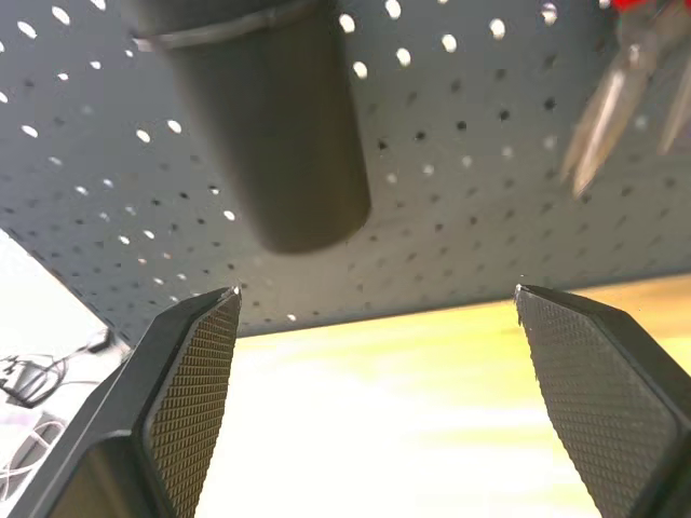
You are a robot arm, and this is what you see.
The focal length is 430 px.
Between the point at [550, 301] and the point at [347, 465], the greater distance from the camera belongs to the point at [347, 465].
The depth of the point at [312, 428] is 31.8 cm.
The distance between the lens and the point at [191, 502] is 7.0 cm.
